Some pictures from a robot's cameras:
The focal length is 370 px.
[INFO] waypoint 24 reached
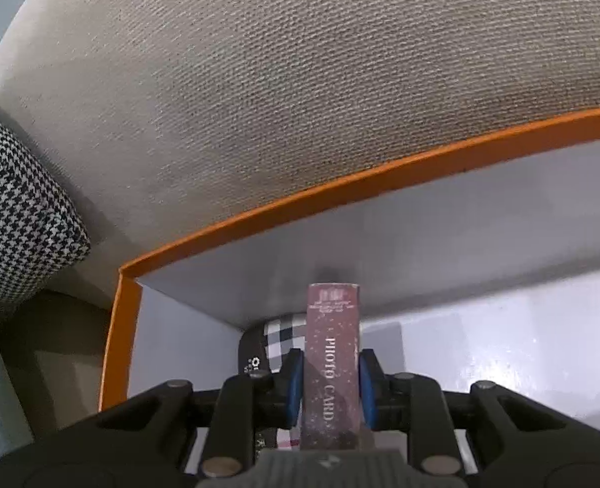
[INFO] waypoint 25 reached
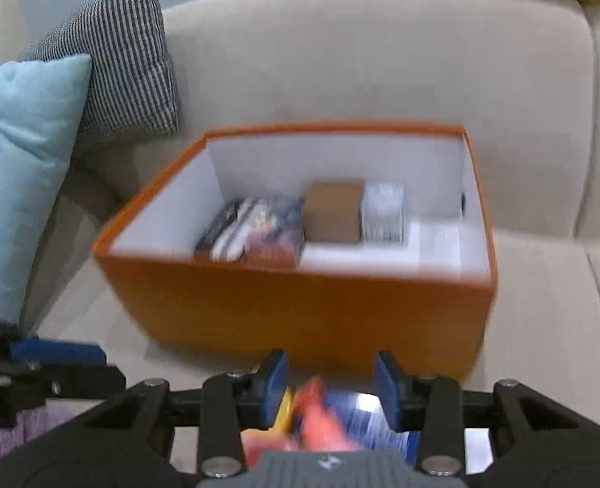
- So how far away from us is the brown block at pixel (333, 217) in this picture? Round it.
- Around 38 cm.
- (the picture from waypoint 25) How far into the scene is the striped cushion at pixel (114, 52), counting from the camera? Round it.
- 40 cm, roughly.
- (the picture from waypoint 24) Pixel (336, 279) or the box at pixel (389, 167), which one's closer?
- I'd say the box at pixel (389, 167).
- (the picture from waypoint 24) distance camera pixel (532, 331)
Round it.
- It's 17 cm away.
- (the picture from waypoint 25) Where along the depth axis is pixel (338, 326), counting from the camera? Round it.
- Estimated at 25 cm.
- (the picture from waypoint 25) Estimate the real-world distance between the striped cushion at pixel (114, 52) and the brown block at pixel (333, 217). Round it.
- approx 37 cm
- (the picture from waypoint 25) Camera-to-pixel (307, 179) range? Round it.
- Close to 43 cm.
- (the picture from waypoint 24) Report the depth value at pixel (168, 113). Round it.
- Its depth is about 19 cm.
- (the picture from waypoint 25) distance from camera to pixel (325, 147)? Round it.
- Roughly 40 cm from the viewpoint.
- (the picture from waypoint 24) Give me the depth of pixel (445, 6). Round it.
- Pixel (445, 6) sits about 12 cm away.
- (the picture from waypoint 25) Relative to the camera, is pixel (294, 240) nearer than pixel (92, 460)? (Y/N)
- N
